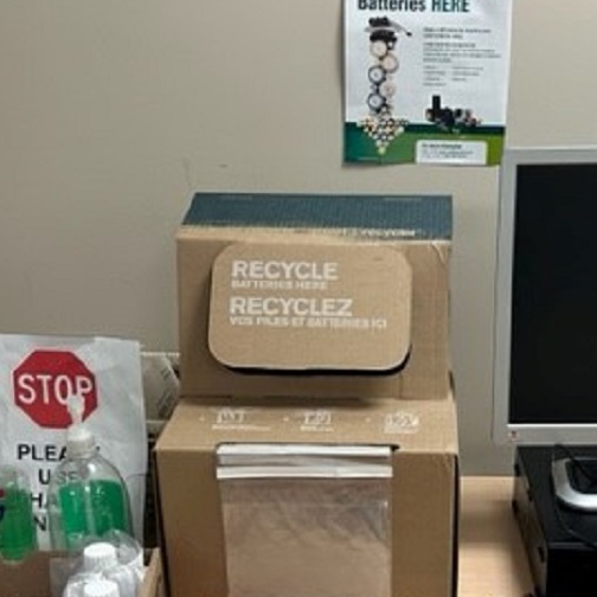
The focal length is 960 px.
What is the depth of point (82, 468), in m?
1.219
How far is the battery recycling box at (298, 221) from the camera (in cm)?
115.3
